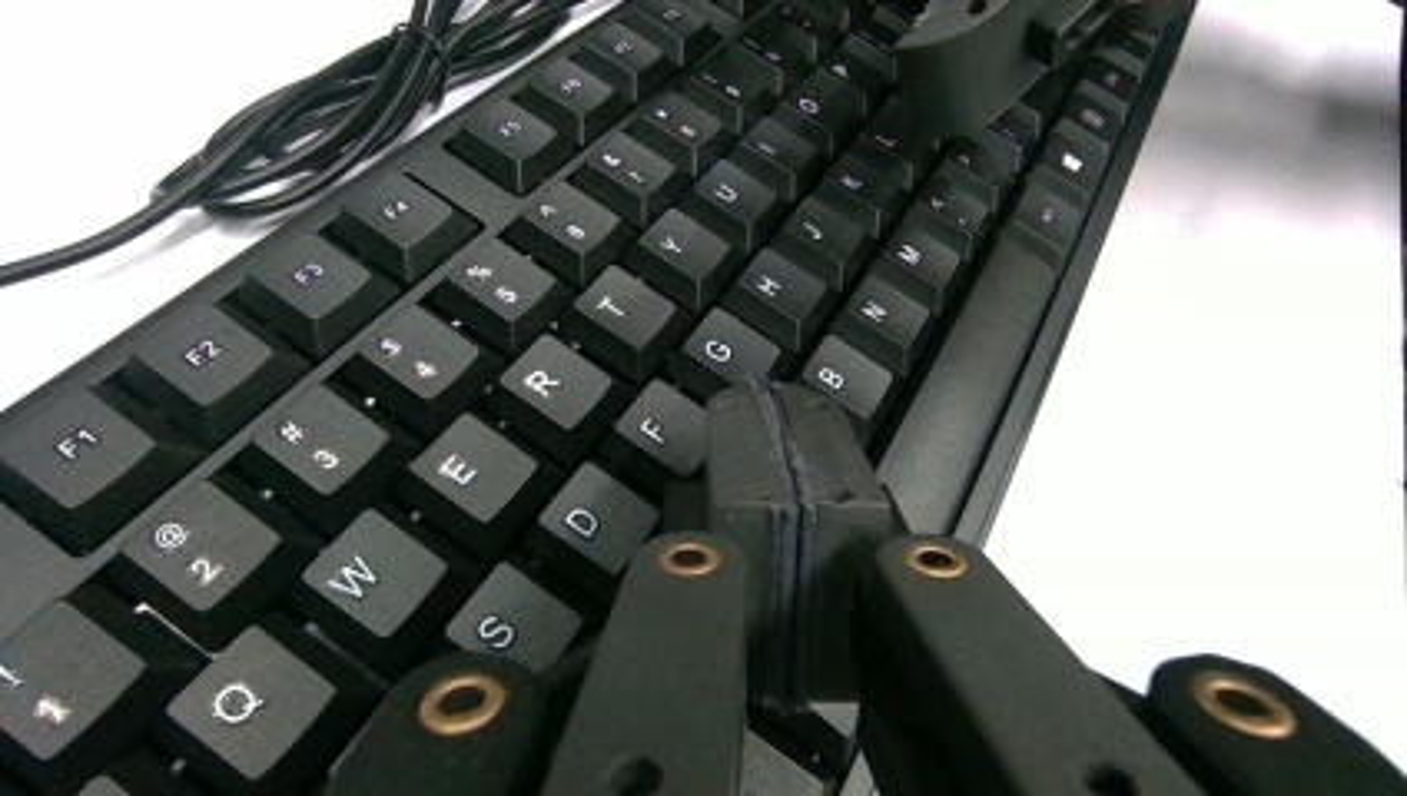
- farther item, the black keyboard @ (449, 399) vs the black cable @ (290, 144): black cable
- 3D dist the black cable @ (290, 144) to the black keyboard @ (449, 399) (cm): 8.3
